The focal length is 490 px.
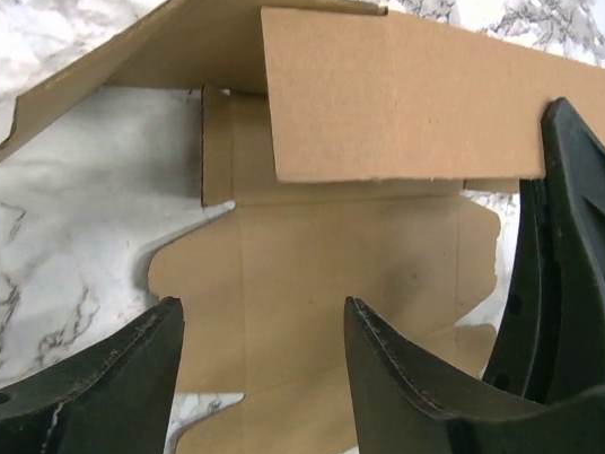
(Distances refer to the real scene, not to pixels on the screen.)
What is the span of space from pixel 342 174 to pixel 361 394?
5.6 centimetres

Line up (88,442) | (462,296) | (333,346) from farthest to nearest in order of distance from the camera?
(462,296), (333,346), (88,442)

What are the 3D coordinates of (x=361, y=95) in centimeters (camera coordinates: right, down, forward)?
(1.6, -3.6, 13.7)

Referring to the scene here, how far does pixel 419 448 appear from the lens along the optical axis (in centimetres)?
6.8

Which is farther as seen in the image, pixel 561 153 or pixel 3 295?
pixel 561 153

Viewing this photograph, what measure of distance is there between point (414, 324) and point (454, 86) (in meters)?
0.188

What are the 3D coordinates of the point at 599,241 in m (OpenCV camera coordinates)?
(0.116, 0.006, 0.193)

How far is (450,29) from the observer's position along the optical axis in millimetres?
159

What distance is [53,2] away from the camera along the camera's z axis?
0.552 ft

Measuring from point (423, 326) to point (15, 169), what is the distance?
0.821 feet

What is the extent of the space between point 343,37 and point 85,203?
0.109 m

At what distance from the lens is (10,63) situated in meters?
0.161

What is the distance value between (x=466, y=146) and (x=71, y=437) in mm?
139

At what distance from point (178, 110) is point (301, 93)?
0.293 ft

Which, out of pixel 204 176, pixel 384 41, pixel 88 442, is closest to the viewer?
pixel 88 442

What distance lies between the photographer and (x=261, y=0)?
125 mm

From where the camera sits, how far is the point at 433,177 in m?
0.150

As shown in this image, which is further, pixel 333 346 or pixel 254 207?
pixel 333 346

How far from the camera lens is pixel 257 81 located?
204 millimetres

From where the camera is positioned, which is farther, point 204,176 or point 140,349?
point 204,176

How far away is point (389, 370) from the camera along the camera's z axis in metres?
0.088

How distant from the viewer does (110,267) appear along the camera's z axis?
18.5cm

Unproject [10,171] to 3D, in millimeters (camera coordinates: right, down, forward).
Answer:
(-99, -19, 161)
